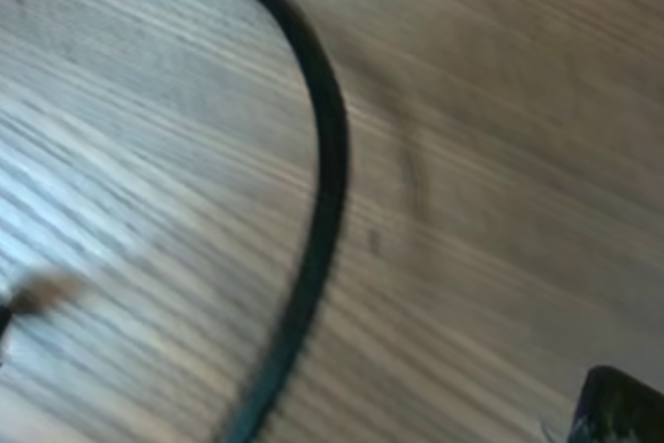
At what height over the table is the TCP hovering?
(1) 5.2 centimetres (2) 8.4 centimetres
2
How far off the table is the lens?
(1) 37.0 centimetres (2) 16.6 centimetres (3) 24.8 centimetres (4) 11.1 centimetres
2
